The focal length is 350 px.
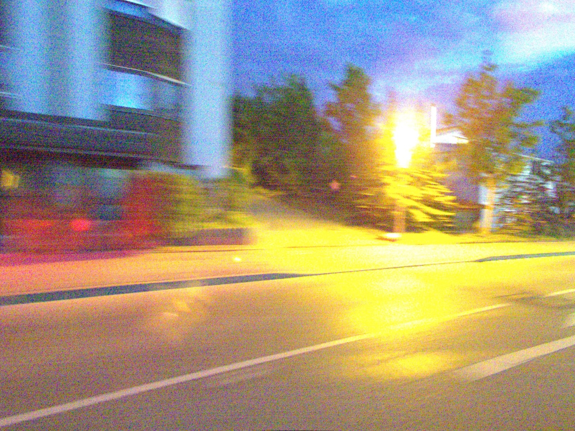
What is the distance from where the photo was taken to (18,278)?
247 inches

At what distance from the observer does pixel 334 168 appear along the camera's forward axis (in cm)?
2149

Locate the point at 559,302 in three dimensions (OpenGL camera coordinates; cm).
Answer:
(492, -152, -622)

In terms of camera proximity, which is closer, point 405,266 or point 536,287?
point 536,287

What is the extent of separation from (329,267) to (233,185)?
15.5ft

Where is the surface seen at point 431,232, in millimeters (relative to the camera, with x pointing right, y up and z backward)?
(6320, -735, -15321)

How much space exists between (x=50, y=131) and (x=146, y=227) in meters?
3.69

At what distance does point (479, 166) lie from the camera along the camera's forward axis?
1704 centimetres

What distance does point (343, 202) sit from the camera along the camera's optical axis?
1795 centimetres

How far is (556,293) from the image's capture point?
6.96m

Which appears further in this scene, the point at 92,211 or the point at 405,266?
the point at 92,211

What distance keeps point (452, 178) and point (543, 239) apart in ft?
45.4

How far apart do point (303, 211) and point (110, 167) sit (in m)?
10.9

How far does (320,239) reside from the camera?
13.2m

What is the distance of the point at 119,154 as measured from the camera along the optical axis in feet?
32.2

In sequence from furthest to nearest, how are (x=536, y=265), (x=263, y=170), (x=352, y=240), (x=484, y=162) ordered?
(x=263, y=170) → (x=484, y=162) → (x=352, y=240) → (x=536, y=265)

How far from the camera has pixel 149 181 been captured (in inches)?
350

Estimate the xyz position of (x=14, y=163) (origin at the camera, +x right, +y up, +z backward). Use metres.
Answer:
(-7.61, 1.38, -10.16)

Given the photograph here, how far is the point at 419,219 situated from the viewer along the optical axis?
15063mm

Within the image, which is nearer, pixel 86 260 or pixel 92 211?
pixel 86 260

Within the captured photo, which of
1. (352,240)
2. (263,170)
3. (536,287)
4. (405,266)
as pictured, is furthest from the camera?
(263,170)

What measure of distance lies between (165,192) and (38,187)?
4301mm

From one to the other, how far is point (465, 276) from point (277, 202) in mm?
15400
